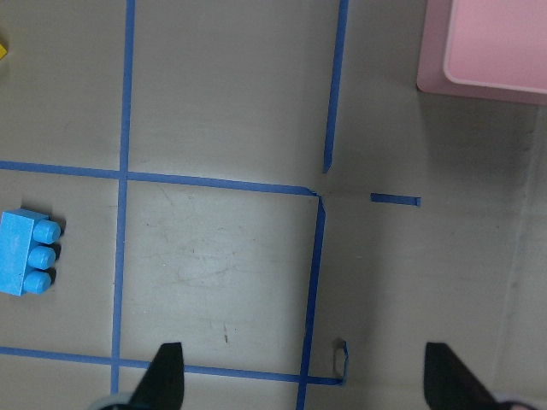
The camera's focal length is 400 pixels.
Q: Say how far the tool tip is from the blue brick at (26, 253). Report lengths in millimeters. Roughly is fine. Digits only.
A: 389
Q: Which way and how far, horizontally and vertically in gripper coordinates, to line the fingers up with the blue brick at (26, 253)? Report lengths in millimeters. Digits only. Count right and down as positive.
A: (-284, 23)
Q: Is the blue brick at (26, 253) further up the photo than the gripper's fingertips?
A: yes
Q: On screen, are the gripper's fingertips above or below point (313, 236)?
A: below
